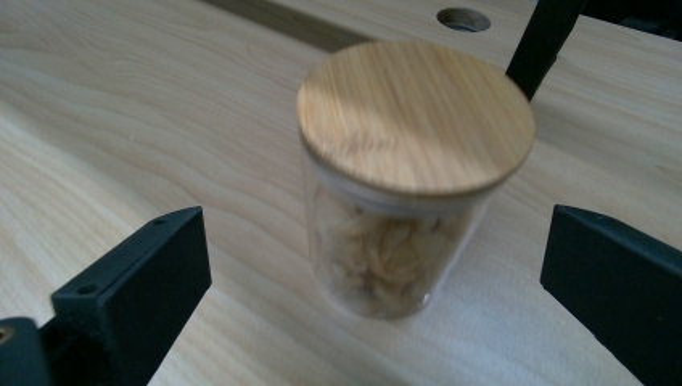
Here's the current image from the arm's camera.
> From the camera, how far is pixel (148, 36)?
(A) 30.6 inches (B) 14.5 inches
(B) 14.5 inches
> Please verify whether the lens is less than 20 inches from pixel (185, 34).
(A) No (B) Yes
(B) Yes
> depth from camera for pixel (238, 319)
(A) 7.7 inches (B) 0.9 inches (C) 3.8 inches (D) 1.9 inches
(A) 7.7 inches
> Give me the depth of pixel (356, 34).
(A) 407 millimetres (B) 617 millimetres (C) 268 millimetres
(A) 407 millimetres
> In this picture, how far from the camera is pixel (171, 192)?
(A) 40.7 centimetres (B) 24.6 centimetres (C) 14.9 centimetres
(B) 24.6 centimetres
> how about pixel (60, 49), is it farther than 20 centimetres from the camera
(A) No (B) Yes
(B) Yes
